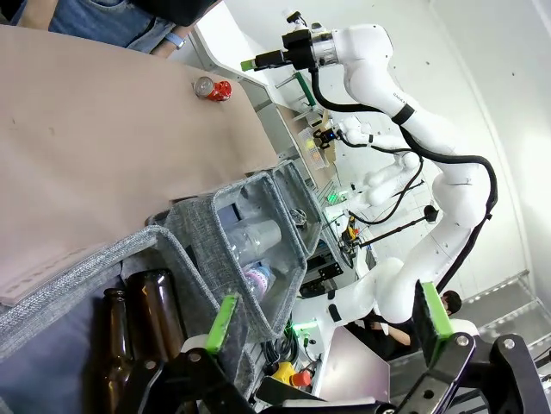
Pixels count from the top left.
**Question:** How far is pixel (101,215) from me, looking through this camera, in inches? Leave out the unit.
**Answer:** 13.6

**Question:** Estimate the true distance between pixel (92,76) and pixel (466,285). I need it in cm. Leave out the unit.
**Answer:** 396.5

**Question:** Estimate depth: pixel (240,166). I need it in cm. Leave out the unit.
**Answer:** 77.5

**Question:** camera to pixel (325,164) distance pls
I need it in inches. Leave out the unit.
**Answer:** 82.2

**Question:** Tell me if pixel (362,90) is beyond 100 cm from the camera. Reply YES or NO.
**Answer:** NO.

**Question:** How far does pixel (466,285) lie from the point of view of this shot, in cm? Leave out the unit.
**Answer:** 321.0

